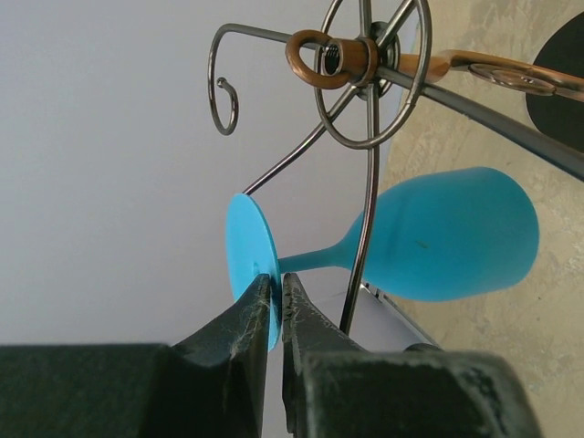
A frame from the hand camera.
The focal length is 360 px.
Depth of the surface at [518, 172] from the viewer (mm)? Digits only.
Answer: 387
Give the depth of the surface at [305, 259] relative to the camera. (in mm) Digits only.
Answer: 159
Range to the surface at [110, 179] (mm)? Digits only.
Answer: 414
What's the distance to the surface at [427, 292] from the camera position (mm)? Digits only.
Answer: 167
Give the depth of the surface at [262, 90] relative to the camera. (in mm) Digits only.
Answer: 445
Depth estimate for the surface at [555, 281], please. (in mm) Digits only.
Answer: 370
